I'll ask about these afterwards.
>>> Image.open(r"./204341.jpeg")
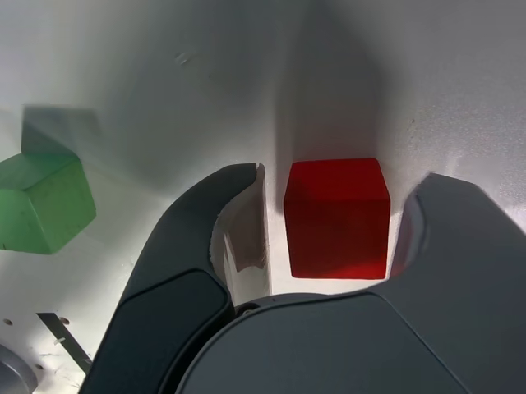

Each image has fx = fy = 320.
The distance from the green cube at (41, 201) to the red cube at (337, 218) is fourteen centimetres.
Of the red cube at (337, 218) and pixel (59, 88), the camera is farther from pixel (59, 88).
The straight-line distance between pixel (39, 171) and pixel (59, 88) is four centimetres.
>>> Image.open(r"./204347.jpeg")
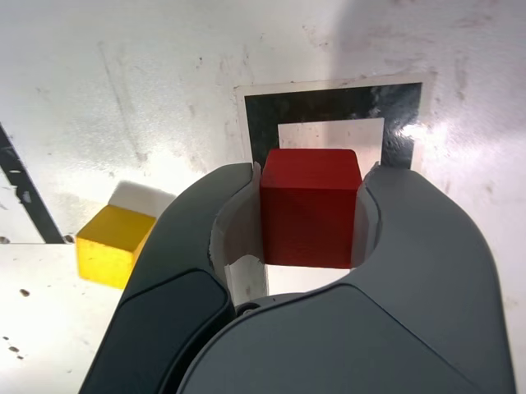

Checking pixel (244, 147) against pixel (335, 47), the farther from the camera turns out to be pixel (244, 147).
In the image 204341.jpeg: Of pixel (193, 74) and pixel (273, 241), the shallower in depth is pixel (193, 74).
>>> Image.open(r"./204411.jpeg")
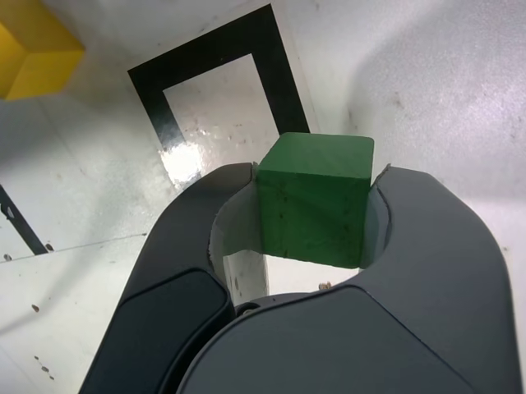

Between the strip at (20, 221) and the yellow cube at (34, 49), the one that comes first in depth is the yellow cube.
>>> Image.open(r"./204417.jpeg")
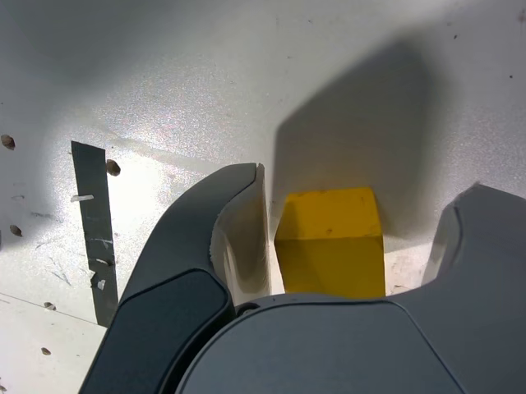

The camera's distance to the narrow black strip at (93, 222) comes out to nineteen centimetres.
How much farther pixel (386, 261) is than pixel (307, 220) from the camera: three centimetres.
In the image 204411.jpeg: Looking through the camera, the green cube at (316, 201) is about eleven centimetres away.
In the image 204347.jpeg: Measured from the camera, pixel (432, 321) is six centimetres away.
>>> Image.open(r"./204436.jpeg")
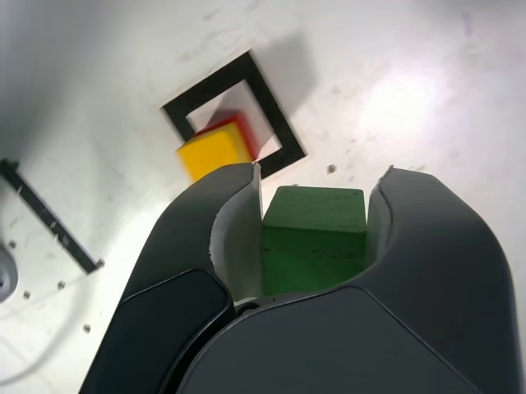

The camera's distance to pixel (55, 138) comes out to thirty-one centimetres.
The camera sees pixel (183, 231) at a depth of eight centimetres.
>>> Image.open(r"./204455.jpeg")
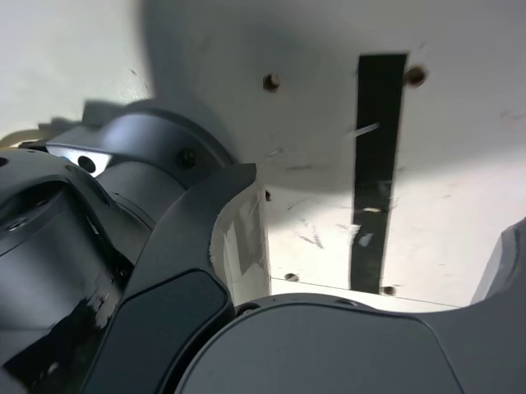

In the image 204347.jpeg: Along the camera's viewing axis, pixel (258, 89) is eighteen centimetres out.
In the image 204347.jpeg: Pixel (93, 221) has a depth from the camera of twenty-two centimetres.
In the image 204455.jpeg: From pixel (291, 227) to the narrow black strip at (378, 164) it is seven centimetres.
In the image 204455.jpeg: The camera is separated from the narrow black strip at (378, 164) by sixteen centimetres.
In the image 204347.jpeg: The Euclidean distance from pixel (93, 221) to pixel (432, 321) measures twenty-two centimetres.
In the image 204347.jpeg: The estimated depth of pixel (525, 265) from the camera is twenty-two centimetres.
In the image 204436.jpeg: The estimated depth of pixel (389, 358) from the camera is five centimetres.
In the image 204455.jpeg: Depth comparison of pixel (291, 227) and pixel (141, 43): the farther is pixel (291, 227).
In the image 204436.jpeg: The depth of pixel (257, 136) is thirty centimetres.
